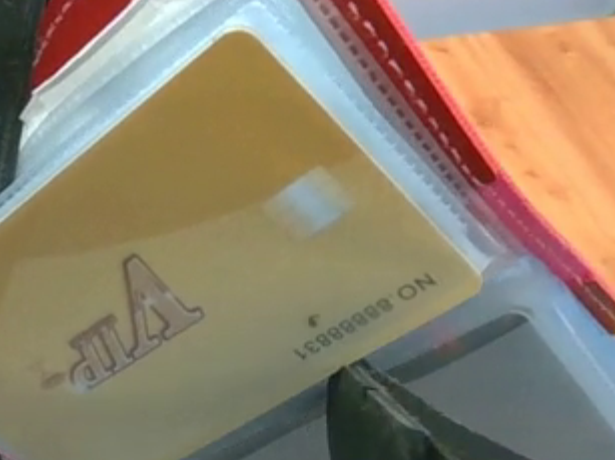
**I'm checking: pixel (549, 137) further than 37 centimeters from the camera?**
Yep

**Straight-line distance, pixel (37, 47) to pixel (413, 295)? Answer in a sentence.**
Taking depth into account, pixel (37, 47) and pixel (413, 295) are 7 centimeters apart.

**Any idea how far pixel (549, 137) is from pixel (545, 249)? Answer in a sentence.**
The Euclidean distance from pixel (549, 137) to pixel (545, 249) measures 69 centimeters.

